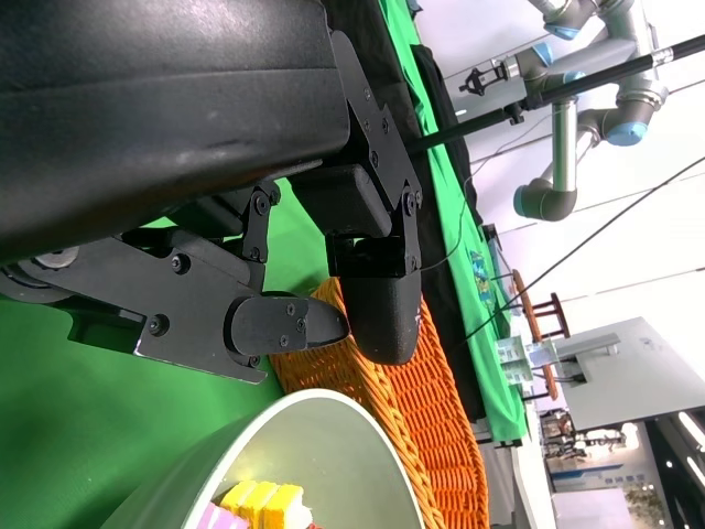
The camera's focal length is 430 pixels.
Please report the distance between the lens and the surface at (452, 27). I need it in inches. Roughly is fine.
Around 66 inches.
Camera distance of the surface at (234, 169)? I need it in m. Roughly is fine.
0.07 metres, roughly.
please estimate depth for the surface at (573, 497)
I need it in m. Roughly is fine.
4.65 metres.
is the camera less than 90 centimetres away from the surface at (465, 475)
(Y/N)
Y.
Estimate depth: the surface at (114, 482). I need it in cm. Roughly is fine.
I'd estimate 18 centimetres.
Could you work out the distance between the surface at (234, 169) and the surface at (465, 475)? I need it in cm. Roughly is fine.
They're about 46 centimetres apart.
